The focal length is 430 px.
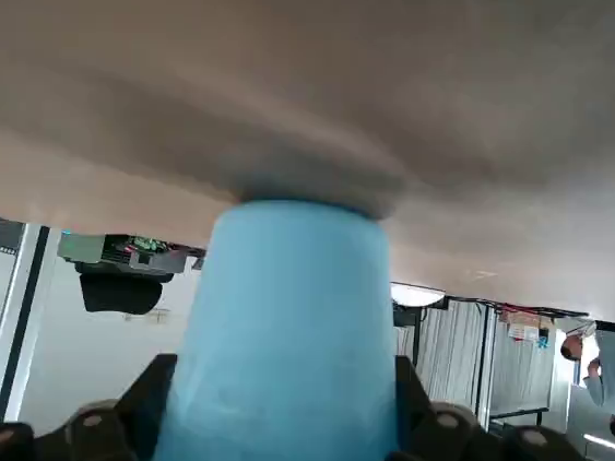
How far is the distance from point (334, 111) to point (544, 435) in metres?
0.084

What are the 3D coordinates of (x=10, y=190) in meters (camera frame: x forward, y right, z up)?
(0.240, -0.170, 0.023)

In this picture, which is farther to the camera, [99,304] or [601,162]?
[99,304]

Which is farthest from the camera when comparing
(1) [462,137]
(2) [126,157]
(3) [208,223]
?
(3) [208,223]

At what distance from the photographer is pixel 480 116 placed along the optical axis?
6.3cm

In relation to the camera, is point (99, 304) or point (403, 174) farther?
point (99, 304)

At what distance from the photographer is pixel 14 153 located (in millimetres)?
135

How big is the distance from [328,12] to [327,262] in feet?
0.246

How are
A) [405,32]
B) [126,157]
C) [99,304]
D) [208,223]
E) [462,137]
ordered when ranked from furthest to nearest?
[99,304] → [208,223] → [126,157] → [462,137] → [405,32]

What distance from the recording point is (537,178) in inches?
3.36

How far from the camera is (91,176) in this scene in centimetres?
15.3

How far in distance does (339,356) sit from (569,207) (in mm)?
66

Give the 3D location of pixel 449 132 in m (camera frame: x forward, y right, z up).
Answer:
(0.070, 0.024, 0.016)

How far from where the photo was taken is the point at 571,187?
87 mm

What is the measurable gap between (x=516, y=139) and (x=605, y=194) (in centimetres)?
3.6

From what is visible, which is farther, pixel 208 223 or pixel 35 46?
pixel 208 223

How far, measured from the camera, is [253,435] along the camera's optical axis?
0.316 feet

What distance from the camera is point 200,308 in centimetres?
11.8

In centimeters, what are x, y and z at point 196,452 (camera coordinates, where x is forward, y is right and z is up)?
(9.9, -2.6, -5.2)

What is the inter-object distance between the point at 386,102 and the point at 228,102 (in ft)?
0.087

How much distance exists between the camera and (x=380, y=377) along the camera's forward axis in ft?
0.362

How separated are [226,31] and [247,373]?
0.077m

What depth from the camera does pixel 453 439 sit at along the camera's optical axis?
9.3 cm
